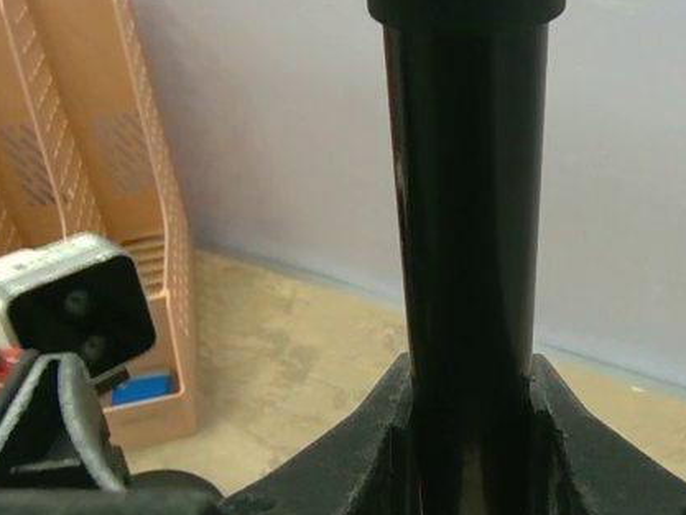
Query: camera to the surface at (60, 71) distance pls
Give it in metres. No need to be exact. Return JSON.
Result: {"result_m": 0.71}
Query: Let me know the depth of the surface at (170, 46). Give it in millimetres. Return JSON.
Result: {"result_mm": 732}
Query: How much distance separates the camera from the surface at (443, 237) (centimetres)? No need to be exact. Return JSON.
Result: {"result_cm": 9}
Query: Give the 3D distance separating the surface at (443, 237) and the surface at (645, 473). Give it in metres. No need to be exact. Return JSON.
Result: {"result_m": 0.04}
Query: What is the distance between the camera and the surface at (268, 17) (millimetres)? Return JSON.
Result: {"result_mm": 646}
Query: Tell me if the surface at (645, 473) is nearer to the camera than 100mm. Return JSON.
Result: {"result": true}
